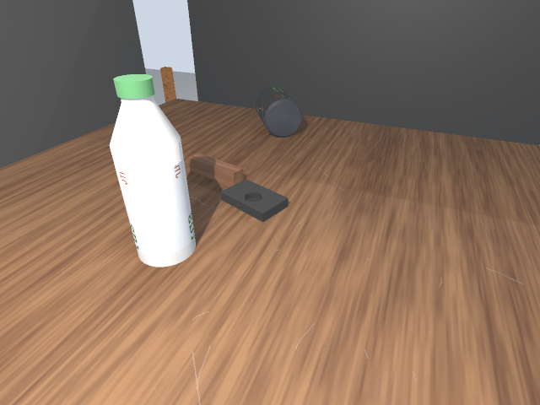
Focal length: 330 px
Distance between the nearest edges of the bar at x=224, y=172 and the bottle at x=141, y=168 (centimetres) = 11.6
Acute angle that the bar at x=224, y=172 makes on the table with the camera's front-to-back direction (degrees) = 54
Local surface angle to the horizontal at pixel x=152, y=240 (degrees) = 90
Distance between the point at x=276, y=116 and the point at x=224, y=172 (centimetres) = 19.9
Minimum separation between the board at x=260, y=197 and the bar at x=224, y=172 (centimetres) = 1.1
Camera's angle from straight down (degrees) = 58
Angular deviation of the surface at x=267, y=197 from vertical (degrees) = 90
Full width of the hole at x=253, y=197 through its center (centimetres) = 2.4
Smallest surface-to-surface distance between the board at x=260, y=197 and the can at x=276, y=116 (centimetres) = 18.9
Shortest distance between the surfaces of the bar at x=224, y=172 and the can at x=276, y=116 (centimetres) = 15.8
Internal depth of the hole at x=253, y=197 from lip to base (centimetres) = 0.9
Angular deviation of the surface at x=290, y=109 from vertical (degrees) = 0
